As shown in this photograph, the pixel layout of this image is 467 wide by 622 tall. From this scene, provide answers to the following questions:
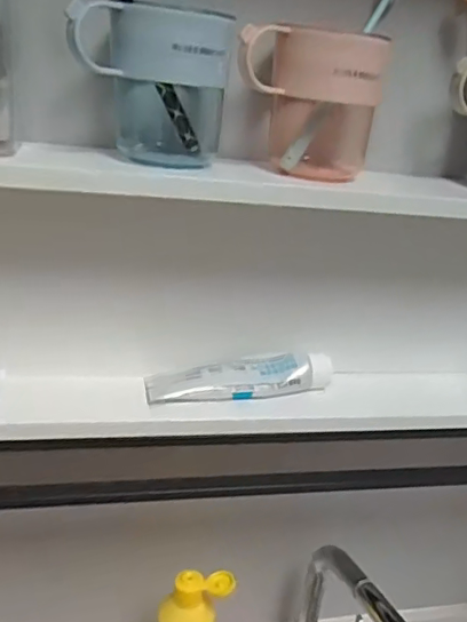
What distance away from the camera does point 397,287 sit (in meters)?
0.653

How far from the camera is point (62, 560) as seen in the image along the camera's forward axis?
0.784m

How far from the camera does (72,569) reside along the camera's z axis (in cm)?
78.3

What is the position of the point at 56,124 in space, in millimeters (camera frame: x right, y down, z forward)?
(-136, -144, 513)

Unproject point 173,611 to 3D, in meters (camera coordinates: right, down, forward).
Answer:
(-0.055, 0.275, 0.572)

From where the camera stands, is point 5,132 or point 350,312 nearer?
point 5,132

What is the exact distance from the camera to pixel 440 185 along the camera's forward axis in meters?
0.571

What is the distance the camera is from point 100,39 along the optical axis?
48.9cm

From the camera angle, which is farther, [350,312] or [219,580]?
[350,312]

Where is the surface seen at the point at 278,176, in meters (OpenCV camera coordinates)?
(0.036, -0.105, 0.508)

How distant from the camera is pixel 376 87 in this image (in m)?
0.476

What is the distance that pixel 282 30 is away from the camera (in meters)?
0.452

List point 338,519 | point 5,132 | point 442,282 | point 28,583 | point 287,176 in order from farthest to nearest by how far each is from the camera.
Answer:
point 338,519
point 28,583
point 442,282
point 287,176
point 5,132

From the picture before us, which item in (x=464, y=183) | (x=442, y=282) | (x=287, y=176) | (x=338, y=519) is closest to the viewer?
(x=287, y=176)

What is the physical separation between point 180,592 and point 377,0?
0.523 meters

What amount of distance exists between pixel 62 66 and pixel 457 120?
12.83 inches

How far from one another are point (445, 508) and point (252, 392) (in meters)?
0.597

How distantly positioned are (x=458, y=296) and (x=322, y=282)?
14.2 cm

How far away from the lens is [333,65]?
45.7cm

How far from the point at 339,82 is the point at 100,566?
0.626 metres

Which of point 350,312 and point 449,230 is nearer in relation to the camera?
point 449,230

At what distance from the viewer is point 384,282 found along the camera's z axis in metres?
0.657

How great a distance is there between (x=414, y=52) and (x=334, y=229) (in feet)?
0.591
